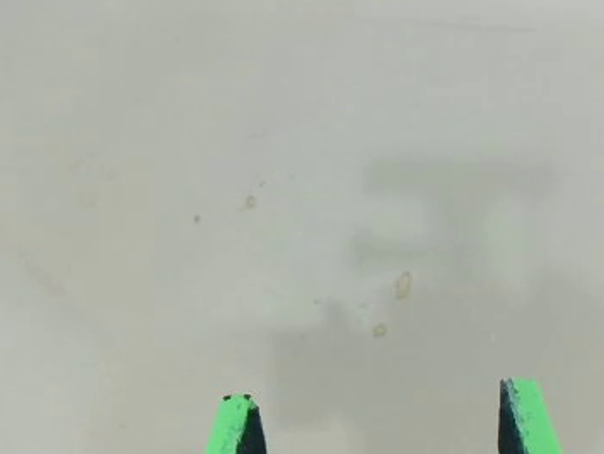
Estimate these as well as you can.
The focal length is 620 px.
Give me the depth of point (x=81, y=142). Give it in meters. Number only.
0.285

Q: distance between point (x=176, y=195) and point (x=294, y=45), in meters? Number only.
0.085

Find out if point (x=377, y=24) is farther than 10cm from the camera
Yes.

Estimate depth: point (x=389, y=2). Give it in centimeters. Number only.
26.3

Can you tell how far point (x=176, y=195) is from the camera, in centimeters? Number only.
27.8

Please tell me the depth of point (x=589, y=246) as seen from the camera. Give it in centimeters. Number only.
25.3

